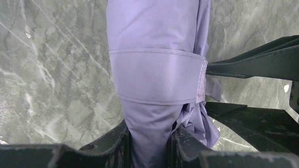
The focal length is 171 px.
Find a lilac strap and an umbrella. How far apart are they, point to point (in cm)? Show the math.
Lilac strap: pixel (155, 75), depth ≈ 9.0 cm
Umbrella: pixel (152, 31), depth ≈ 8.8 cm
Difference across the image ≈ 2.2 cm
Depth difference = 9.0 − 8.8 = 0.2 cm
Total distance = √(difference across the image² + depth difference²) = √(2.2² + 0.2²) = 2.2 cm
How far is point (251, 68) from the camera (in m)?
0.114
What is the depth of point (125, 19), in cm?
9.5
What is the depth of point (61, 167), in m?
0.035
